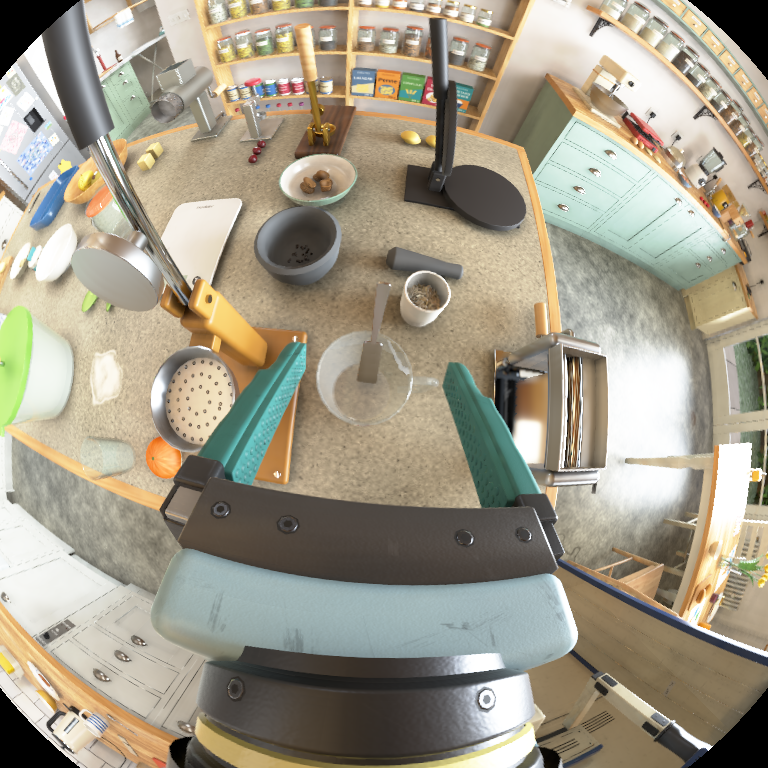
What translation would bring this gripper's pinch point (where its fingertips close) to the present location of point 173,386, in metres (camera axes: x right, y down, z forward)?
(-0.219, 0.013, 0.091)

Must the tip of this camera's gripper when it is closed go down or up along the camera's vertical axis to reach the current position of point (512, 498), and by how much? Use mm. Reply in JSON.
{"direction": "down", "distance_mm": 46}

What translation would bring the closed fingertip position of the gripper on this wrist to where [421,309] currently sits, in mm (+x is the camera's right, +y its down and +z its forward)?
(55, -89, 217)

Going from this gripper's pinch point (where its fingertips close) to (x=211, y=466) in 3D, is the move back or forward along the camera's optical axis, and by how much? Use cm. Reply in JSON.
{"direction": "back", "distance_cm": 9.8}

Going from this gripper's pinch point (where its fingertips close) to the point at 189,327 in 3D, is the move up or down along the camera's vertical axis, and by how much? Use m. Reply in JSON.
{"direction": "up", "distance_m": 0.043}

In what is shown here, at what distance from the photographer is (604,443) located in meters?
0.309

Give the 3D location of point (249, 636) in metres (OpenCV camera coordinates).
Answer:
(-0.021, 0.039, 0.031)

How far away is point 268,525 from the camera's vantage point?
0.052 meters

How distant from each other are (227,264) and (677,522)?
2.945 meters

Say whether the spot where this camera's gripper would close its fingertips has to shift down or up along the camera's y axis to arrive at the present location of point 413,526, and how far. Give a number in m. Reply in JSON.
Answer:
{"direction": "down", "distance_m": 0.041}

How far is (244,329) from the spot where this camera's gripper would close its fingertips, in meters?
0.224

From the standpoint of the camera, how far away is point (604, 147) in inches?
34.77

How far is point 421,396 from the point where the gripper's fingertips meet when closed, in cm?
28.4

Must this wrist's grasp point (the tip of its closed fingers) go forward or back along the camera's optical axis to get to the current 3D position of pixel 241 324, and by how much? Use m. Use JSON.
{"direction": "forward", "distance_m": 0.137}

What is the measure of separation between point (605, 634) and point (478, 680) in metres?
1.125

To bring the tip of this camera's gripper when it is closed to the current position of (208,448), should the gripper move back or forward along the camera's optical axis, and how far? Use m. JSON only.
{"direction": "back", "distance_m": 0.089}

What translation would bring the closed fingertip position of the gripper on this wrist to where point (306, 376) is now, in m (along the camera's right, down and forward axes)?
(-0.112, 0.000, 0.264)

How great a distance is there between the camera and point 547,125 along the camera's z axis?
1.014 meters

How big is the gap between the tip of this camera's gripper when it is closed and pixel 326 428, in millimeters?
278

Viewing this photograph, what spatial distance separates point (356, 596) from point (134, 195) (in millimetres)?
224
